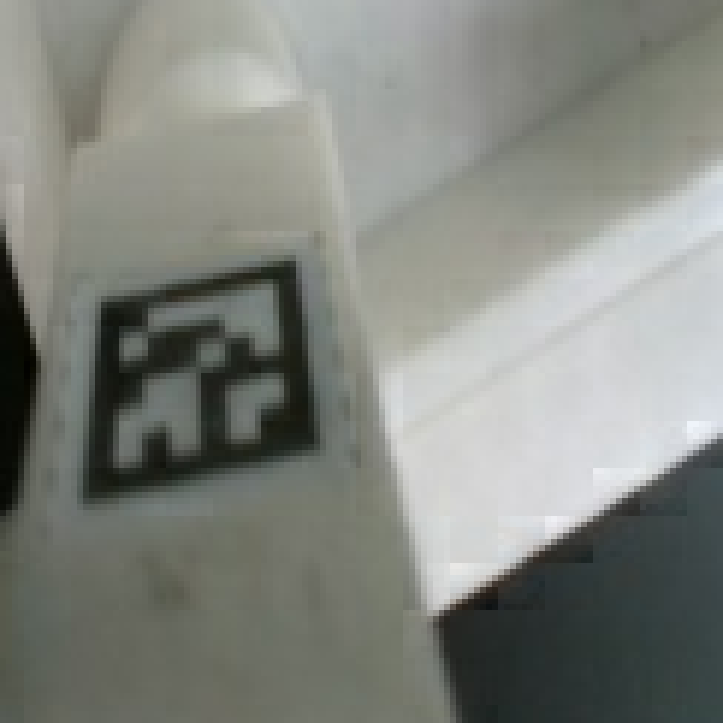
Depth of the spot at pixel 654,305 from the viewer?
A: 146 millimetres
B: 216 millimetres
A: 146 millimetres

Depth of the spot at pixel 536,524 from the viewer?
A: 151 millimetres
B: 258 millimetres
A: 151 millimetres

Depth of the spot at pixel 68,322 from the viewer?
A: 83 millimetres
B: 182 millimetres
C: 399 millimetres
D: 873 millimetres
A: 83 millimetres

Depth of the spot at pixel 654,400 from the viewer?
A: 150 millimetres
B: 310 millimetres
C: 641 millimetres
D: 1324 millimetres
A: 150 millimetres

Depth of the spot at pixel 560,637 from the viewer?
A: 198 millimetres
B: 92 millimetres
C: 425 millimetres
A: 198 millimetres

